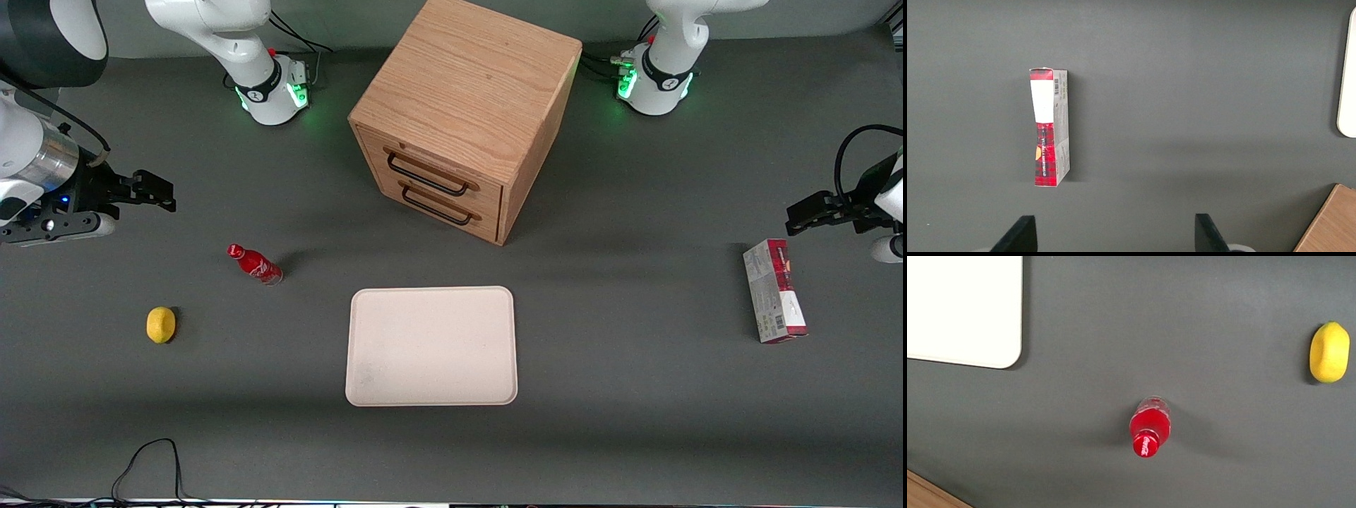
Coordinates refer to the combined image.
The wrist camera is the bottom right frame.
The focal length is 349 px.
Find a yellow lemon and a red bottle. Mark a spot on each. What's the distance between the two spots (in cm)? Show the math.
Yellow lemon: at (1330, 353), depth ≈ 47.5 cm
Red bottle: at (1148, 426), depth ≈ 40.2 cm
Difference in the image plane ≈ 26.5 cm
Depth difference = 47.5 − 40.2 = 7.3 cm
Total distance = √(difference in the image plane² + depth difference²) = √(26.5² + 7.3²) = 27.5 cm
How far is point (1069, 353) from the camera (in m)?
0.531
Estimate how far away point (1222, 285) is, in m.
0.505
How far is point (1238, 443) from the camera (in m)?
0.565
